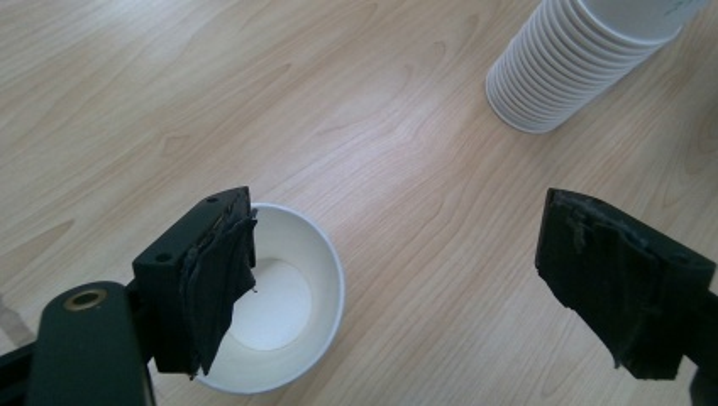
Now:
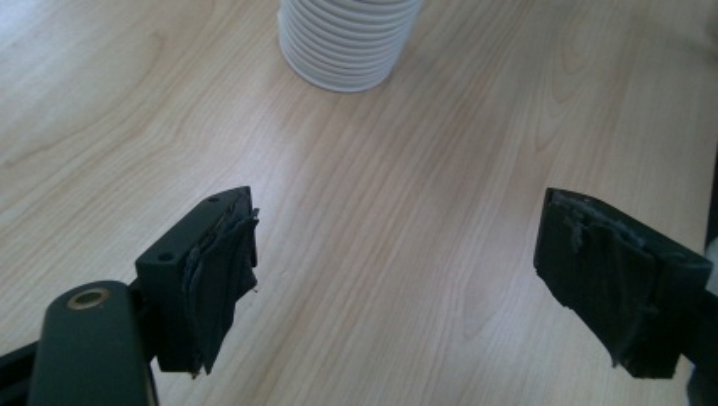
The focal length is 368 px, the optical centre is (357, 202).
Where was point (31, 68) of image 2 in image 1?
[334, 76]
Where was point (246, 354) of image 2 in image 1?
[444, 288]
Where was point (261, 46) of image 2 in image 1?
[472, 87]
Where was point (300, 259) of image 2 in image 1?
[483, 238]
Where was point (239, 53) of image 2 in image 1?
[457, 89]
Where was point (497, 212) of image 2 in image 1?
hidden
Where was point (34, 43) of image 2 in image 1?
[337, 60]
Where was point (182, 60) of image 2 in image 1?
[421, 87]
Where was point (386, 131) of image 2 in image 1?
[551, 166]
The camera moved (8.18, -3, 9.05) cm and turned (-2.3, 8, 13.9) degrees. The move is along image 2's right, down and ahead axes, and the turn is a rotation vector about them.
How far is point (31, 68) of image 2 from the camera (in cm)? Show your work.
Match in image 1: (334, 76)
Lens distortion: small
Without the rotation = (334, 76) rotated by (2.3, -8, -13.9) degrees = (248, 72)
Shift in x = 248 − 31 = 217 px
Pixels from centre = 248 − 357 = -109 px
Depth = (focal length × move right − pixels from centre × move ahead) ÷ shift = (368 × 8.18 − (-109) × 9.05) ÷ 217 = (3010.24 − (-986.45)) ÷ 217 = 3996.69 ÷ 217 = 18.4 cm
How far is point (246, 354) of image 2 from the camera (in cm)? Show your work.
Match in image 1: (444, 288)
Lens distortion: small
Without the rotation = (444, 288) rotated by (2.3, -8, -13.9) degrees = (407, 254)
Shift in x = 407 − 246 = 161 px
Pixels from centre = 407 − 357 = 50 px
Depth = (focal length × move right − pixels from centre × move ahead) ÷ shift = (368 × 8.18 − 50 × 9.05) ÷ 161 = (3010.24 − 452.5) ÷ 161 = 2557.74 ÷ 161 = 15.9 cm
